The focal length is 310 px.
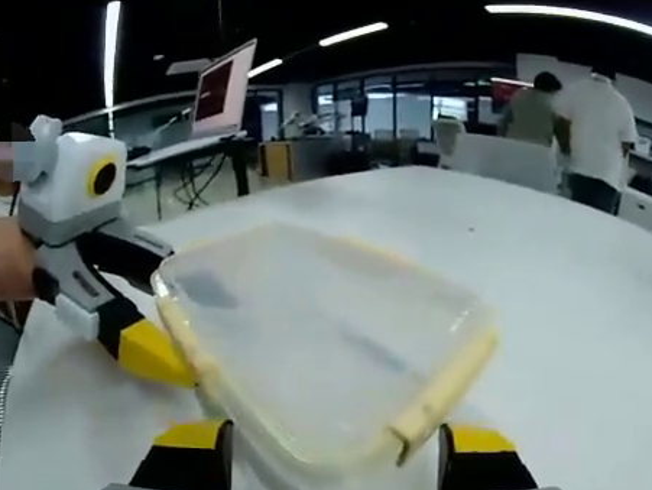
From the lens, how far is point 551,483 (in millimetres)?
83

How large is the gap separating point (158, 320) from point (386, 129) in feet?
18.040

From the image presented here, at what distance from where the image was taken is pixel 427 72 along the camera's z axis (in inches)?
184.95

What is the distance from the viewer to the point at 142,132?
15.948 feet

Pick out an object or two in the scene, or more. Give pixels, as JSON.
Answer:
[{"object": "yellow latch", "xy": [445, 388]}, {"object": "container", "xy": [315, 337]}]

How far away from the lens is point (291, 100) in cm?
578.6

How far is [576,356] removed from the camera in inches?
6.39

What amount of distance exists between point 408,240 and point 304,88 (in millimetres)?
6378

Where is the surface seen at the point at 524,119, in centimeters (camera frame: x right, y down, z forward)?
(143.8, -99.5, 179.5)

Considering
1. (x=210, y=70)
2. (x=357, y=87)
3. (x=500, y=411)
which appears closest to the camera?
(x=500, y=411)

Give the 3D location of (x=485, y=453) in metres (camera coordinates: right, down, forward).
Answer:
(0.049, 0.061, 0.067)

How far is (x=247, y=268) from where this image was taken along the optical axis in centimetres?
21.3

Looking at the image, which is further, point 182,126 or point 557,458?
point 182,126

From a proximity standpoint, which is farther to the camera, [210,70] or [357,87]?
[357,87]

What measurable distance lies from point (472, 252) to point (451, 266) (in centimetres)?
5.5

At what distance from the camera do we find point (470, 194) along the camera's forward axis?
64.6 cm

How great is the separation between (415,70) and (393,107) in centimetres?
87.1

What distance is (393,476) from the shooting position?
0.357ft
